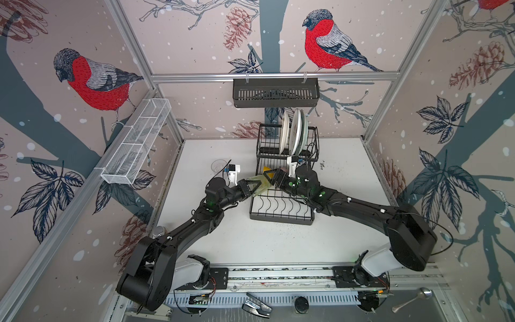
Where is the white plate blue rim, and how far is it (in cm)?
(295, 140), 75.7 cm
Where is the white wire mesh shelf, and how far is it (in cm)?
(139, 137), 81.1 cm
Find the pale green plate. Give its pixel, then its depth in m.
(304, 124), 0.755 m
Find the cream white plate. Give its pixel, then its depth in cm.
(284, 132), 76.4 cm
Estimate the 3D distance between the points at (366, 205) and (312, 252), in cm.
40.2
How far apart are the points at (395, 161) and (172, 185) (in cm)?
115.6
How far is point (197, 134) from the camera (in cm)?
125.6
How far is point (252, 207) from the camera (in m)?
0.913
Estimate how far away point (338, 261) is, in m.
0.794
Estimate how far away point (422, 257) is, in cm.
43.0
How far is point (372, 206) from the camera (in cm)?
51.6
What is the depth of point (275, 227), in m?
0.878
